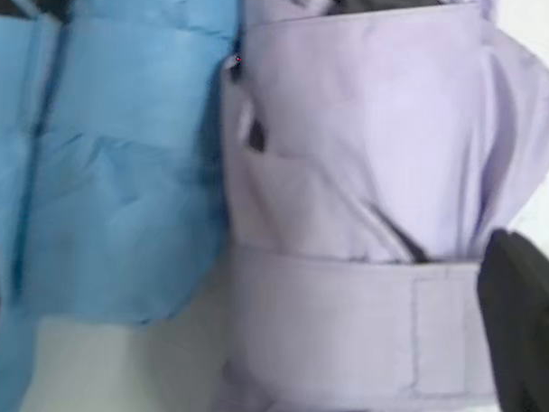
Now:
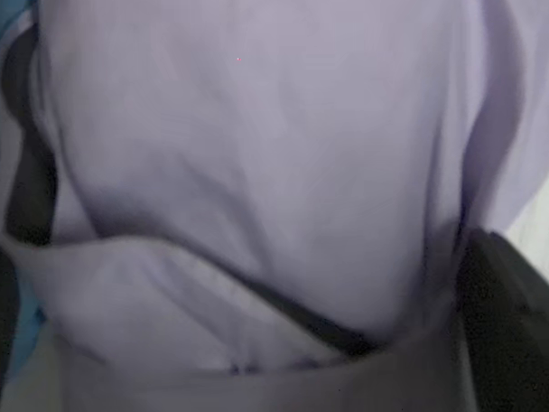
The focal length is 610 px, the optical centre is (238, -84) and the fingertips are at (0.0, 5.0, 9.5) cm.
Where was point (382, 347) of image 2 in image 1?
[435, 262]
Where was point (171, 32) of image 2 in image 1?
[332, 63]
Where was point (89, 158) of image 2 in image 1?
[280, 129]
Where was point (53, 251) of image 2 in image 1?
[269, 159]
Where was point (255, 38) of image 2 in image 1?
[376, 70]
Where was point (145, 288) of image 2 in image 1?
[312, 197]
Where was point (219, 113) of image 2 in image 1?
[355, 109]
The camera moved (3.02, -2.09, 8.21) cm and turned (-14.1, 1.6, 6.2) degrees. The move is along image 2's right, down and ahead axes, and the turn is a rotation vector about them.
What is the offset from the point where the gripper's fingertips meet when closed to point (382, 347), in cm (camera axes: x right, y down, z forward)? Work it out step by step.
Same point in image 1: (435, 262)
Lens distortion: small
With the camera's turn undone = (435, 262) rotated by (14.1, -1.6, -6.2) degrees = (424, 64)
Parallax in y = 64 − 347 = -283 px
Pixels from centre = 64 − (-84) = 148 px
Depth = (focal length × move down − pixels from centre × move ahead) ÷ parallax = (610 × (-2.09) − 148 × 8.21) ÷ (-283) = (-1274.9 − 1215.08) ÷ (-283) = -2489.98 ÷ (-283) = 8.8 cm
Right of the camera ≈ 2.1 cm
Down from the camera ≈ 5.8 cm
From the fingertips = (right, down, depth) − fingertips = (2.1, 5.8, 8.8) − (0.0, 5.0, 9.5) = (2.1, 0.8, -0.7) cm
Between the fingers? maybe
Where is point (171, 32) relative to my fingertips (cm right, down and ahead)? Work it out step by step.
Same point in image 1: (332, 63)
Lens distortion: small
With the camera's turn undone = (332, 63) rotated by (14.1, -1.6, -6.2) degrees = (319, -100)
Parallax in x = 319 − 171 = 148 px
Pixels from centre = 319 − 238 = 81 px
Depth = (focal length × move right − pixels from centre × move ahead) ÷ parallax = (610 × 3.02 − 81 × 8.21) ÷ 148 = (1842.2 − 665.01) ÷ 148 = 1177.19 ÷ 148 = 8.0 cm
Right of the camera = (x − centre x) × depth ÷ focal length = (171 − 238) × 8.0 ÷ 610 = -0.9 cm
Down from the camera = (y − centre y) × depth ÷ focal length = (32 − (-84)) × 8.0 ÷ 610 = 1.5 cm
From the fingertips = (right, down, depth) − fingertips = (-0.9, 1.5, 8.0) − (0.0, 5.0, 9.5) = (-0.9, -3.5, -1.5) cm
Between the fingers? no
